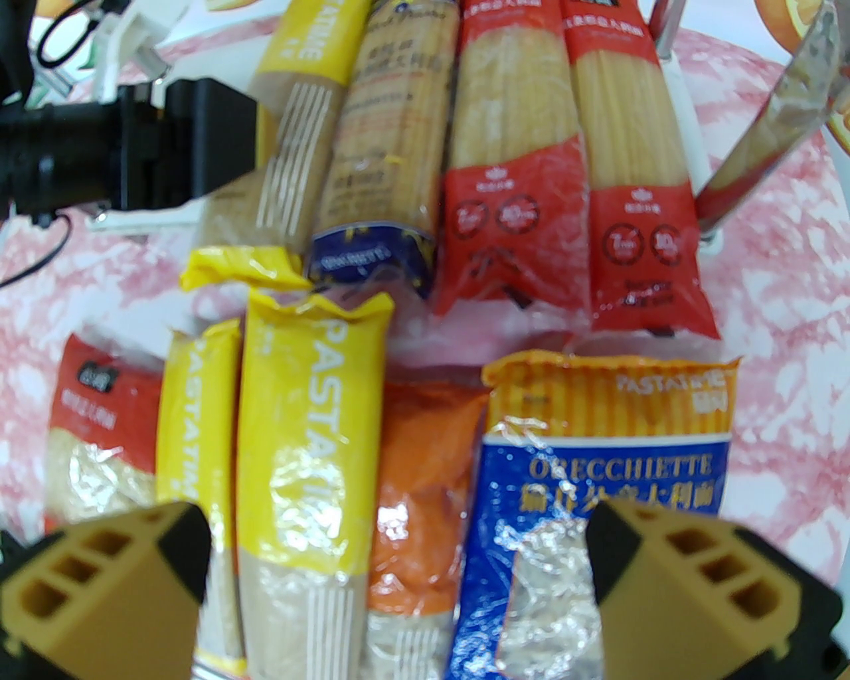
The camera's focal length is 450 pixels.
For a robot that picked up the red pack near (514, 234), which way would it carry it to reach the yellow pack near (311, 404), left or right in the frame? Answer in JSON.
Answer: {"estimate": "left"}
As the frame is displayed, does the yellow pack near (311, 404) sit down or up from the red pack near (514, 234)? Answer in JSON.
Answer: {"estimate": "down"}
If the camera-carrying gripper advances 300 millimetres, do the fingertips travel past the point even with the red pack near (514, 234)? Answer in JSON.
Answer: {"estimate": true}
